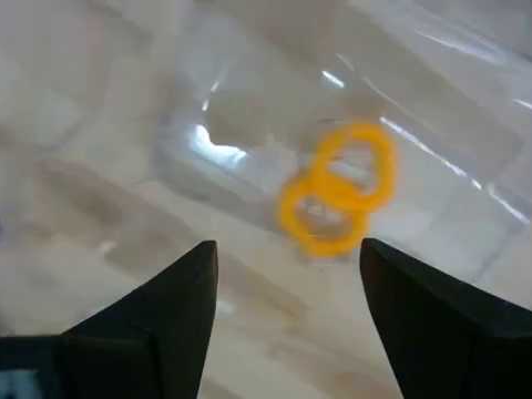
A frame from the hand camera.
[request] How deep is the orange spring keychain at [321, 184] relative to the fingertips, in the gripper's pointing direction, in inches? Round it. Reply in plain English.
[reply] Measured along the approach axis, the fingertips are short of the orange spring keychain at [321, 184] by 5in.
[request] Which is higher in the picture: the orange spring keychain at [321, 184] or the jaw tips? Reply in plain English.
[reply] In the picture, the orange spring keychain at [321, 184] appears higher than the jaw tips.
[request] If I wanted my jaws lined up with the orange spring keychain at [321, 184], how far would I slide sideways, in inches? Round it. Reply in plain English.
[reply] I need to move sideways to line up with the orange spring keychain at [321, 184], and the move is 1in right.
